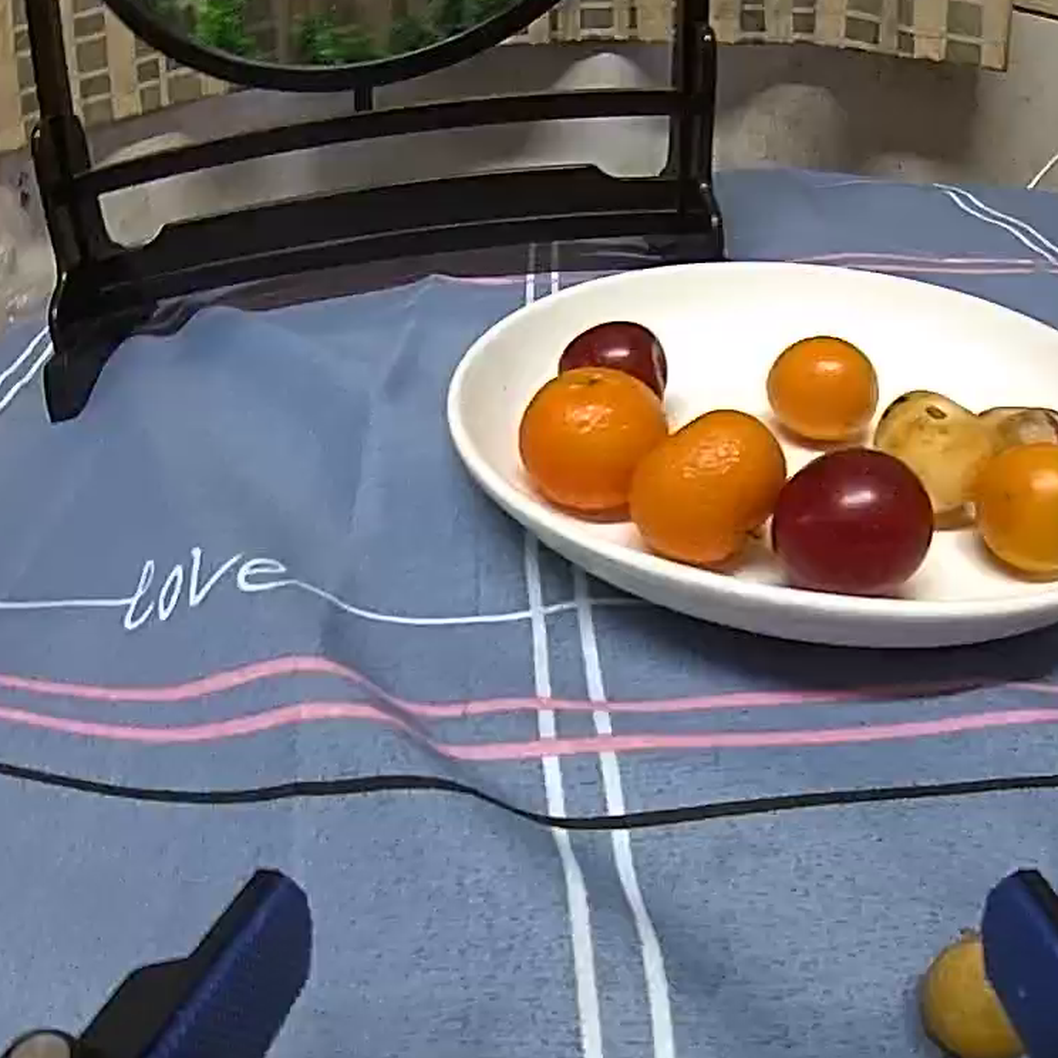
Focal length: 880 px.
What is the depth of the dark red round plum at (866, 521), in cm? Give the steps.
Actual size: about 4.1 cm
Opposite edges: (776, 510), (934, 530)
Size in pixels = sqrt((934 - 776)^2 + (530 - 510)^2) = 159 px
Distance = focal length * actual size / size in pixels = 880 * 4.1 / 159 = 22.7 cm
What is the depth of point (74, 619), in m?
0.238
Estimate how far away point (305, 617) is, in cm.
22.4
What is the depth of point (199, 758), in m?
0.198
